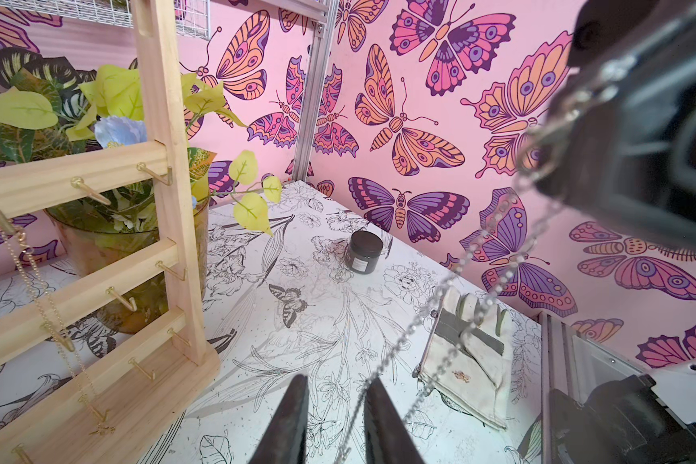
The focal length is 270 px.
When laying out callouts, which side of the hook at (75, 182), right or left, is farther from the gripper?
left

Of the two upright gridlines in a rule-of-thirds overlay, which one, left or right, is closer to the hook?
left

